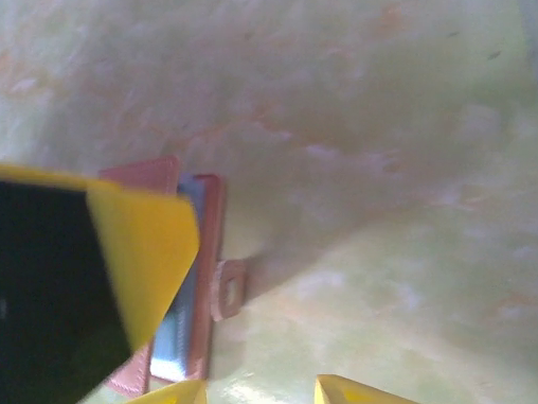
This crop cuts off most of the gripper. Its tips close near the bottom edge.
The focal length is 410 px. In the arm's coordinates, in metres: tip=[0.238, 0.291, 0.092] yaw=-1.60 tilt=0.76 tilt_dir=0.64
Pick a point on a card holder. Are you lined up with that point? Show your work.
Card holder: at (208, 246)
Where the gripper would land if it went straight down: (362, 350)
Offset right in the picture ≈ -0.070 m
Offset up in the picture ≈ 0.046 m
Picture right, in the arm's axes = (cos(yaw), sin(yaw)) = (cos(-1.60), sin(-1.60)) = (-0.029, -1.000)
Picture up, in the arm's axes = (-sin(yaw), cos(yaw)) = (1.000, -0.029)
Move = offset right · picture right + offset up · picture up = -0.070 · (-0.029, -1.000) + 0.046 · (1.000, -0.029) = (0.048, 0.069) m
Target = tip + move = (0.238, 0.291) + (0.048, 0.069) = (0.286, 0.360) m
Length of the move = √(0.048² + 0.069²) = 0.084 m
Lined up (within 0.02 m)? 0.084 ≥ 0.02, so no
